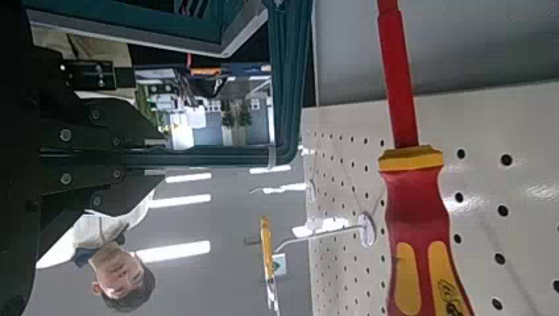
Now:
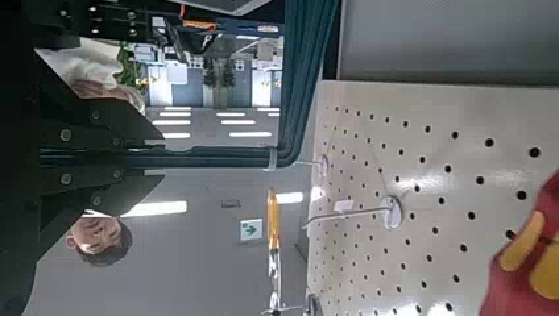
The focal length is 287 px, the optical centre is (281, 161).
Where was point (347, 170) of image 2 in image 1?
[329, 192]
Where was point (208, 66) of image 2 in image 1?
[226, 108]
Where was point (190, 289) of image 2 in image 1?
out of view
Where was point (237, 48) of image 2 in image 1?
[251, 88]
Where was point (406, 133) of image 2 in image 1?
[367, 149]
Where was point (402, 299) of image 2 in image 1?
out of view
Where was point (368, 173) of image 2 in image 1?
[345, 193]
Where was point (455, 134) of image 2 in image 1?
hidden
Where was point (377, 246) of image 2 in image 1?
[361, 267]
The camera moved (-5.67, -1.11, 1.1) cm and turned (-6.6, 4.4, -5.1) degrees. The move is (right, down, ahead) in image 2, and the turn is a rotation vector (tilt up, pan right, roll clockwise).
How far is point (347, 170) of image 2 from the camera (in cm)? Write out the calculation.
In image 1: (329, 192)
Lens distortion: small
Without the rotation = (329, 192) rotated by (6.6, -4.4, 5.1) degrees = (305, 162)
Shift in x = 305 - 347 = -42 px
Pixels from centre = 305 - 281 = 24 px
Depth = (focal length * move right - pixels from centre * move ahead) / shift = (287 * (-5.67) - 24 * 1.1) / (-42) = (-1627.29 - 26.4) / (-42) = -1653.69 / (-42) = 39.4 cm
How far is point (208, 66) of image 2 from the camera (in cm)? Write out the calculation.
In image 1: (226, 108)
Lens distortion: small
Without the rotation = (226, 108) rotated by (6.6, -4.4, 5.1) degrees = (207, 66)
Shift in x = 207 - 208 = -1 px, too small to triangulate
Depth ~ 505.5 cm
